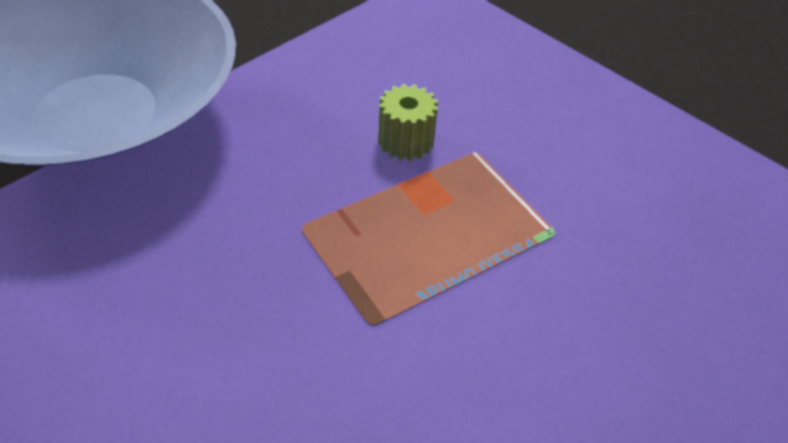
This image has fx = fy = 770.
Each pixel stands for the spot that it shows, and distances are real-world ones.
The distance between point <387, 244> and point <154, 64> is 14.1 cm.
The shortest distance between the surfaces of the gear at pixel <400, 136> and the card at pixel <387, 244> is 0.8 cm.
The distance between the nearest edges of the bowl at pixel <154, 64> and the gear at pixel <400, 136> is 6.1 cm.
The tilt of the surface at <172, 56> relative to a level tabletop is 40 deg.
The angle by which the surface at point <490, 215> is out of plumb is 90 deg.
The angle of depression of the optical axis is 49 deg.
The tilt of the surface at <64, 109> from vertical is 90 deg.
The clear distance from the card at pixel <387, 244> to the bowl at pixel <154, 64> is 5.8 cm.
